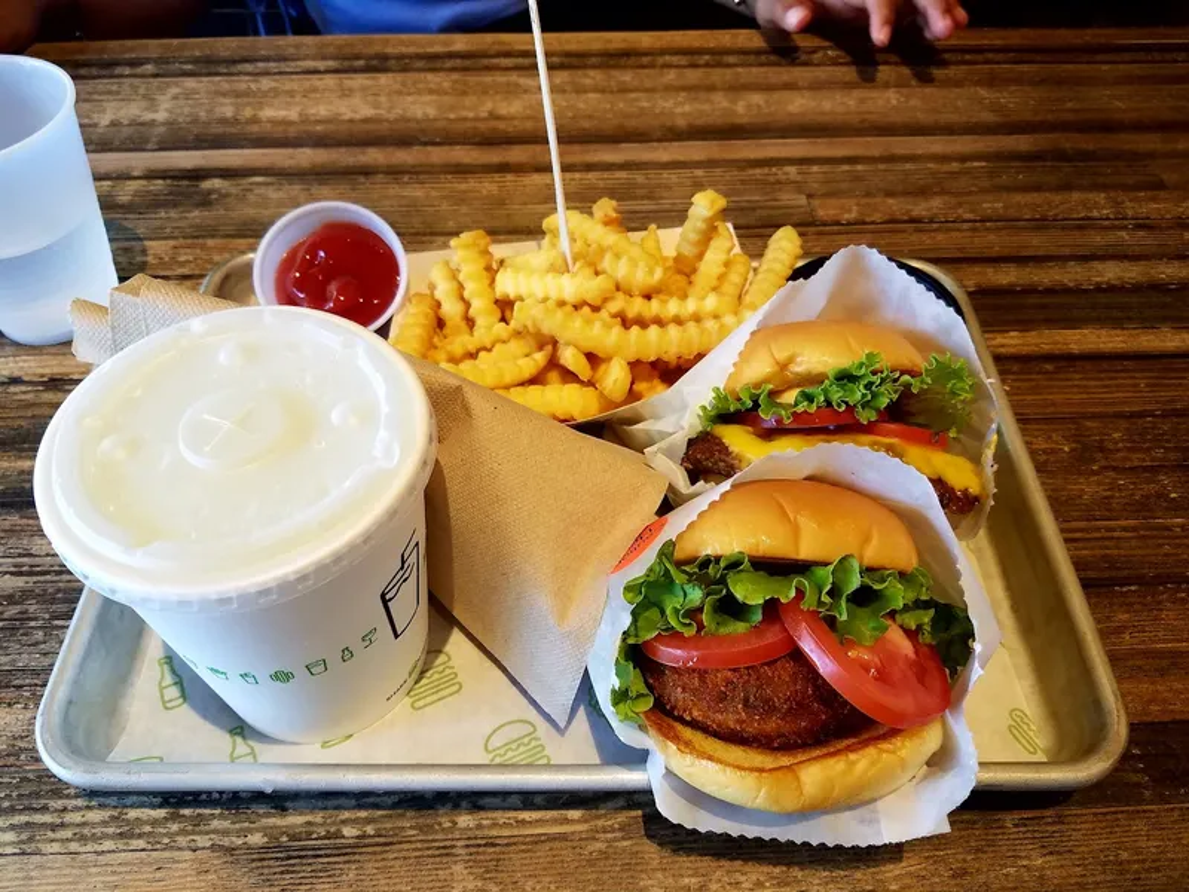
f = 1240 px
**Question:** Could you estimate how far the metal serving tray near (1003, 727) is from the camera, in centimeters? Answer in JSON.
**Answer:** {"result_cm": 38.2}

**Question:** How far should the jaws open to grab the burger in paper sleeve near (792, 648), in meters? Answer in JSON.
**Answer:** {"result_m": 0.101}

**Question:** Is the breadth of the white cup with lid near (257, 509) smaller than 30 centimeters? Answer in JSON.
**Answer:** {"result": true}

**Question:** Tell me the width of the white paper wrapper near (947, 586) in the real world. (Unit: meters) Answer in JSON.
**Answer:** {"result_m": 0.112}

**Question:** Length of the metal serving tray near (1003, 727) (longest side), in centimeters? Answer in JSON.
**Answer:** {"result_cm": 32.3}

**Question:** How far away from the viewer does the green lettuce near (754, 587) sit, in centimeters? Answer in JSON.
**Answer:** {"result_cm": 34.0}

